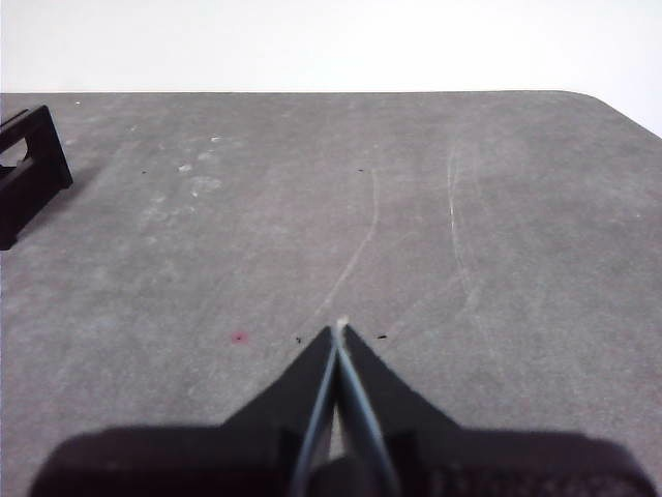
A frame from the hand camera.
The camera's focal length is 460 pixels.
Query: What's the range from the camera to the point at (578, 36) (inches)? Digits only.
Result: 26.0
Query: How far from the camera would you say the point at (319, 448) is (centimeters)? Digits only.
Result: 9.5
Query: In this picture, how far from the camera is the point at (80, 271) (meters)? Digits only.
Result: 0.344
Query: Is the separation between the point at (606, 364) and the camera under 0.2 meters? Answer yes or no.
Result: no
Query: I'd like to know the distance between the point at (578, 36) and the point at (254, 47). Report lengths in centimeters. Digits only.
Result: 45.8
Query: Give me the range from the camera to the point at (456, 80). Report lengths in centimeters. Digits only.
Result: 69.6
